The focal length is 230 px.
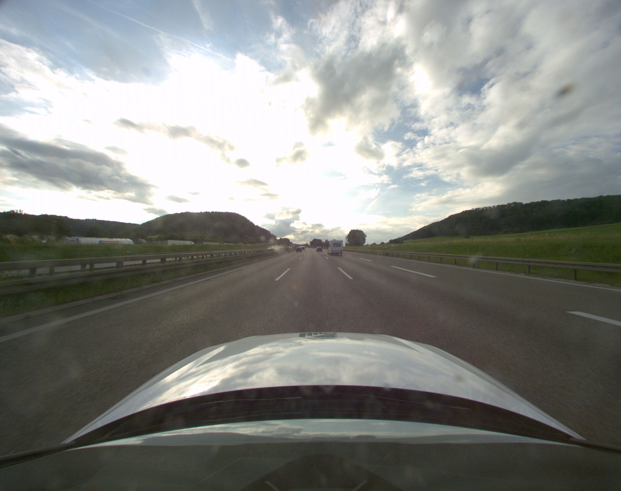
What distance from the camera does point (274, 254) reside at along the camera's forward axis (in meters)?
39.4

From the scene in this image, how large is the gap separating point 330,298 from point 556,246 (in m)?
19.7

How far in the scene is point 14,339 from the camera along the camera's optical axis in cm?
401

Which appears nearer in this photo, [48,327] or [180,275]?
[48,327]

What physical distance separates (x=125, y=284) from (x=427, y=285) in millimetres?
11073

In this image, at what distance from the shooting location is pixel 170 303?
6.46m

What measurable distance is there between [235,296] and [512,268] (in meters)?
16.1

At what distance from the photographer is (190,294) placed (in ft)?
25.3

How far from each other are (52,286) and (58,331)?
291 centimetres

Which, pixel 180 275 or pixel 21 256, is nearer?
pixel 180 275

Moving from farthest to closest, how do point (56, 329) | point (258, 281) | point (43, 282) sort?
point (258, 281) → point (43, 282) → point (56, 329)

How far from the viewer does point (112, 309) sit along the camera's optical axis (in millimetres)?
5933

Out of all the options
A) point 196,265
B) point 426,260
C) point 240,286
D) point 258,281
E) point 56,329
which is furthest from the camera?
point 426,260

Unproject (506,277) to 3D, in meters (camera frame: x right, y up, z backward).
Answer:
(8.31, -1.44, -10.08)

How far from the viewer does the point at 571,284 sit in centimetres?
825

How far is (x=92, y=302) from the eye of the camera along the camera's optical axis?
6.68 m

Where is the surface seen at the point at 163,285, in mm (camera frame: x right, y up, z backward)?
(-6213, -1679, -9501)

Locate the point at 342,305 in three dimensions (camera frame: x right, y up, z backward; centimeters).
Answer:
(71, -153, -588)

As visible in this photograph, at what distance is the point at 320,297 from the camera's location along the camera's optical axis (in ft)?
22.4

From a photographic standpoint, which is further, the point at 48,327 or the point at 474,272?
the point at 474,272

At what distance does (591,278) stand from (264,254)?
97.7 ft

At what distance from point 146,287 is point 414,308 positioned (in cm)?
955

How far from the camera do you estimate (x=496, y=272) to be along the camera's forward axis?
12067 millimetres
